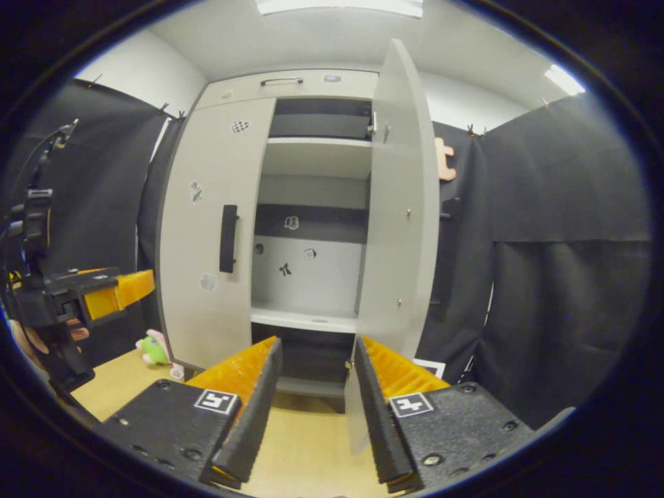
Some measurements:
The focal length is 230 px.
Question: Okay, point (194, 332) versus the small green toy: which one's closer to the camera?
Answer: Checking point (194, 332) against the small green toy, the one with less depth is point (194, 332).

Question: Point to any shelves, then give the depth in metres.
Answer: (306, 319), 0.484 m

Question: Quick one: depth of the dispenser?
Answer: This photo doesn't show any dispenser.

